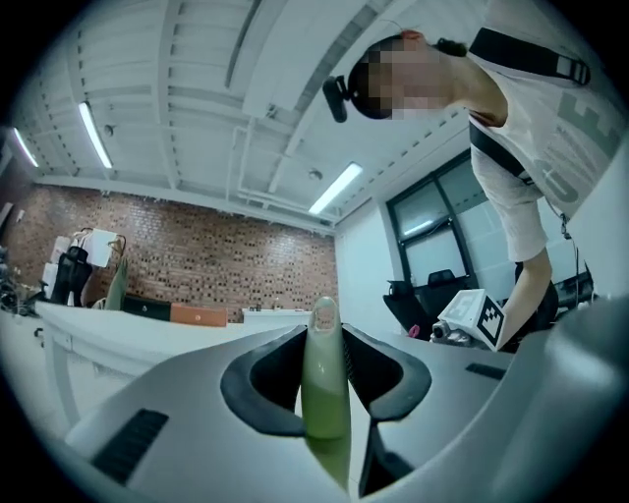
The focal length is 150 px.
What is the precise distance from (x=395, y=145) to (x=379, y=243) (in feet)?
4.976

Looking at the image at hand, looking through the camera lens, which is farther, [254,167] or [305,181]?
[305,181]

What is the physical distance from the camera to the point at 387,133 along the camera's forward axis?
1.595 m

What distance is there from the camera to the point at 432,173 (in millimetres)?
1846

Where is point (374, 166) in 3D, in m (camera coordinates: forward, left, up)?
(2.158, -0.888, 1.395)

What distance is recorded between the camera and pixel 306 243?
3.035m

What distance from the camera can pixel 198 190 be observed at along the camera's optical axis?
2.206m

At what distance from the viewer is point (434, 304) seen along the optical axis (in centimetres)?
155.2

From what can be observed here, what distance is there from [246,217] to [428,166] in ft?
10.356

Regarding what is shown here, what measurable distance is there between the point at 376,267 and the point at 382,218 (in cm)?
82.1

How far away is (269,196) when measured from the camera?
235.7cm

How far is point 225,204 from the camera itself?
232.1 cm

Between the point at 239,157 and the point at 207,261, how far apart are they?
1625 millimetres

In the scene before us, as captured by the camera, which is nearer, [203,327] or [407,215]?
[203,327]

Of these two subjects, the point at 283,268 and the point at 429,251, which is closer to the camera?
the point at 429,251

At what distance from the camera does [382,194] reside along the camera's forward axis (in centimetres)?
240.7

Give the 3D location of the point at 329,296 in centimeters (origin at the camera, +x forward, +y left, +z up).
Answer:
(289.2, -18.4, -89.4)
